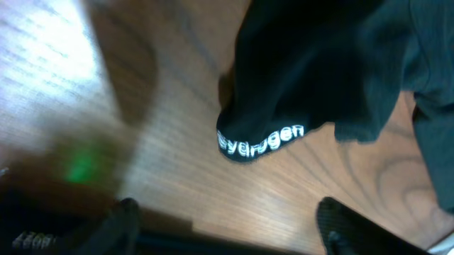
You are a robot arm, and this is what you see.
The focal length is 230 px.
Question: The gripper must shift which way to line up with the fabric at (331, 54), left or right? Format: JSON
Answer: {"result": "right"}

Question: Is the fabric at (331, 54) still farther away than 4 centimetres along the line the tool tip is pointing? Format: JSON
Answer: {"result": true}

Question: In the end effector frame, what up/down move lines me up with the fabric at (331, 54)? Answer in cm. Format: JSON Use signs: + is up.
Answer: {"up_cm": 5.3}

